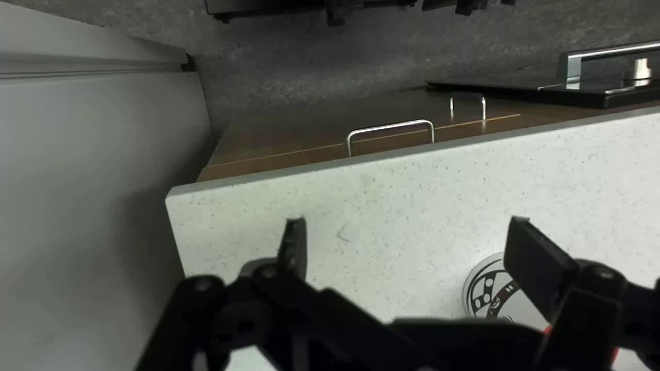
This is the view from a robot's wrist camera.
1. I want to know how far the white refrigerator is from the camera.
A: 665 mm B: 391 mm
B
